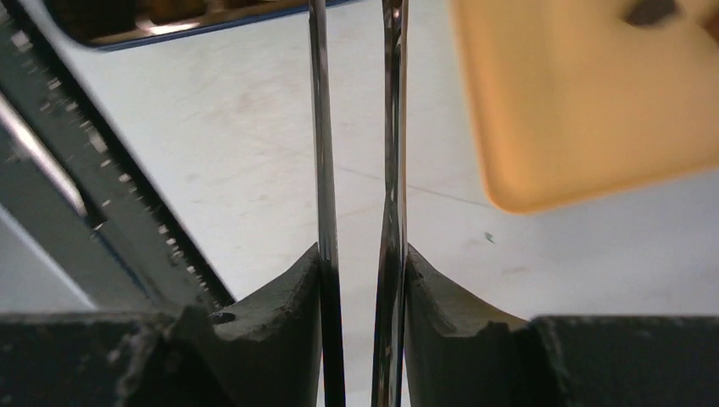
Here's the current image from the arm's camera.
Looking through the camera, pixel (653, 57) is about 24 cm away.
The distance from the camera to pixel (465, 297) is 9 cm.
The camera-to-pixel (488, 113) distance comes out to 27 cm.
